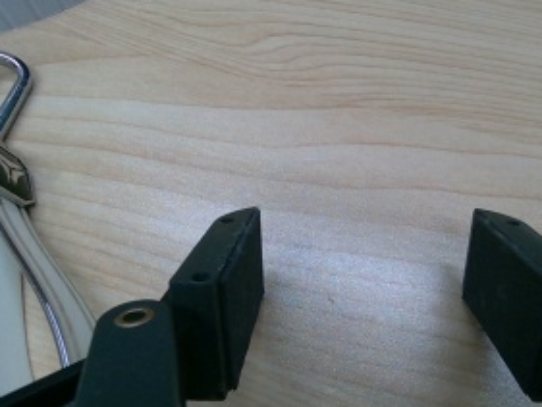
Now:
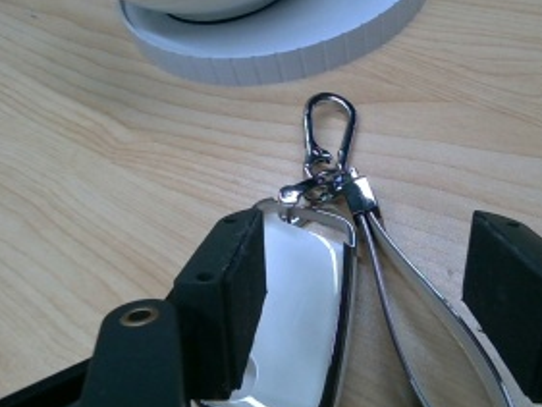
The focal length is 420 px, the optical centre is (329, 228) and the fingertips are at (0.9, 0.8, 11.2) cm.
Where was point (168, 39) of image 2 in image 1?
out of view
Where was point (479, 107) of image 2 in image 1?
[179, 59]
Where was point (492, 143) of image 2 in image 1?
[185, 97]
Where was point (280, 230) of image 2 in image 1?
out of view
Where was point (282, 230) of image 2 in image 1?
out of view
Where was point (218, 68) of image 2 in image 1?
out of view
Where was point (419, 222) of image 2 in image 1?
[85, 191]
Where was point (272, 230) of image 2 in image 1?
out of view
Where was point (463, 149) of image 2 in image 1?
[151, 105]
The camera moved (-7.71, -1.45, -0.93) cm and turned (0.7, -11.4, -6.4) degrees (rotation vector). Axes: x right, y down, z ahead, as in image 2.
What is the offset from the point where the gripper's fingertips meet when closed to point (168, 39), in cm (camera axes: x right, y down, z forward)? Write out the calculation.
Same point in image 1: out of view, so can't triangulate
Depth: about 19.6 cm
Right of the camera = (x - centre x) * depth / focal length = (168 - 329) * 19.6 / 420 = -7.5 cm
Down from the camera = (y - centre y) * depth / focal length = (39 - 228) * 19.6 / 420 = -8.8 cm
Offset = (right, down, depth) - fingertips = (-7.5, -8.8, 19.6) - (0.9, 0.8, 11.2) = (-8.4, -9.6, 8.4) cm
Between the fingers? no
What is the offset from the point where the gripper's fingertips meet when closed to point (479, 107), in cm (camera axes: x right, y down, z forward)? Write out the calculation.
Same point in image 1: (179, 59)
Lens distortion: small
With the camera's turn undone = (179, 59) rotated by (-0.7, 11.4, 6.4) degrees = (287, 62)
Disparity in x = 287 - 479 = -192 px
Pixels from centre = 287 - 329 = -42 px
Depth = (focal length * move right - pixels from centre * move ahead) / disparity = (420 * (-7.71) - (-42) * (-0.93)) / (-192) = (-3238.2 - 39.06) / (-192) = -3277.26 / (-192) = 17.1 cm
Right of the camera = (x - centre x) * depth / focal length = (479 - 329) * 17.1 / 420 = 6.1 cm
Down from the camera = (y - centre y) * depth / focal length = (107 - 228) * 17.1 / 420 = -4.9 cm
Offset = (right, down, depth) - fingertips = (6.1, -4.9, 17.1) - (0.9, 0.8, 11.2) = (5.2, -5.7, 5.9) cm
Between the fingers? no
